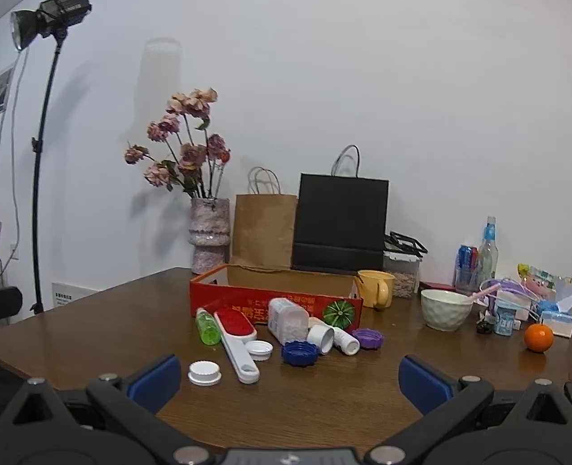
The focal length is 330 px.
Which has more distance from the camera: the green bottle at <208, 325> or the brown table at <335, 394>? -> The green bottle.
